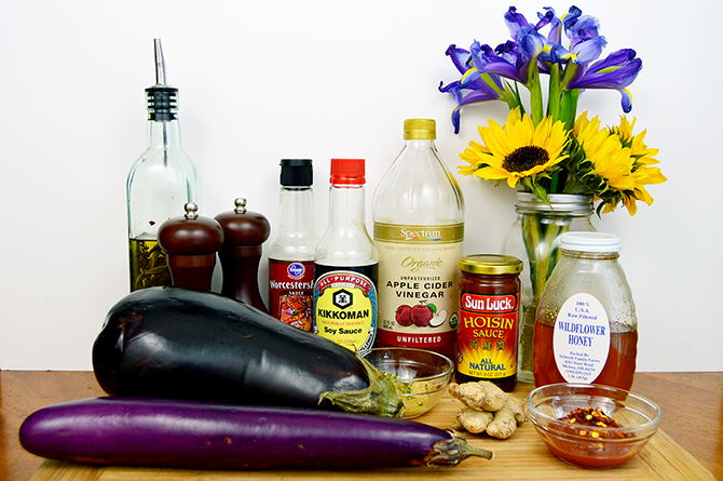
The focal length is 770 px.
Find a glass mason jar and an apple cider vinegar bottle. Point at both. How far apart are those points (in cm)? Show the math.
Glass mason jar: pixel (540, 254), depth: about 77.8 cm
Apple cider vinegar bottle: pixel (418, 246), depth: about 77.2 cm
Difference across the image: about 12.3 cm
Depth difference = 77.8 - 77.2 = 0.6 cm
Total distance = sqrt(difference across the image^2 + depth difference^2) = sqrt(12.3^2 + 0.6^2) = 12.3 cm
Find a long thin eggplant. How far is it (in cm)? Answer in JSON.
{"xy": [234, 436], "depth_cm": 58.3}
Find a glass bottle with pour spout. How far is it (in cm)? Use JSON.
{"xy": [157, 182], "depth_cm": 79.7}
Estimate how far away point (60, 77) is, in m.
0.83
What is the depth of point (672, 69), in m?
0.85
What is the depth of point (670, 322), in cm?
88.7
